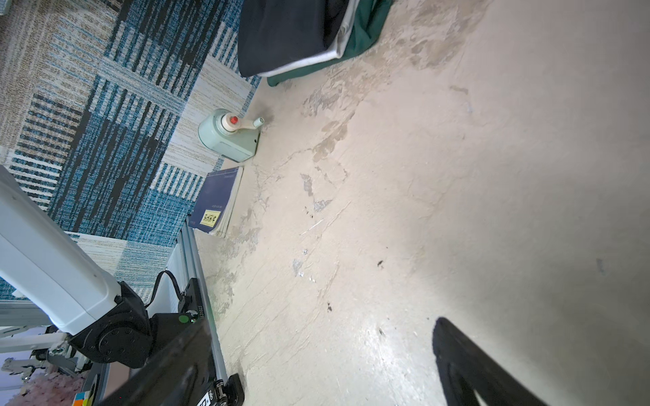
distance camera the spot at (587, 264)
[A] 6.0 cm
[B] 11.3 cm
[B]
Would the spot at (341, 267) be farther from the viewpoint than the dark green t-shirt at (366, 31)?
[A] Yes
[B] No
[B]
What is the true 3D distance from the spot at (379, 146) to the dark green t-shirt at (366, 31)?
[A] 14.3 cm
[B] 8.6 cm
[A]
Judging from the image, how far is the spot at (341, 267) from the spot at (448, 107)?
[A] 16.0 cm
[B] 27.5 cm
[A]
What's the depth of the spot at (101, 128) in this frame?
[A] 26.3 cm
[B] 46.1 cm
[B]
